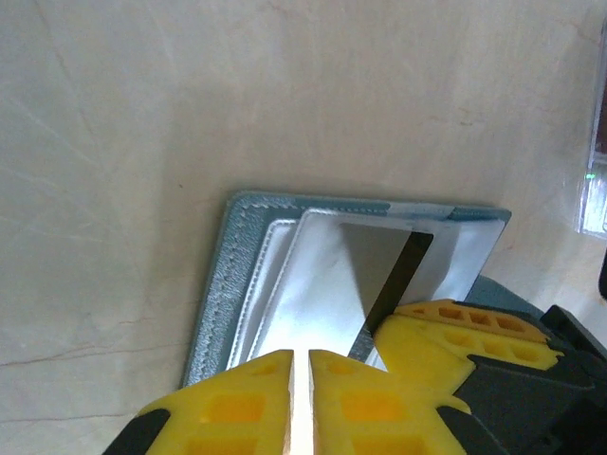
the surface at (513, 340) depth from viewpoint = 14.3 centimeters
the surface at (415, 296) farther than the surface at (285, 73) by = 8.1 centimeters
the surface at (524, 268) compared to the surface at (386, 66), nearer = the surface at (386, 66)
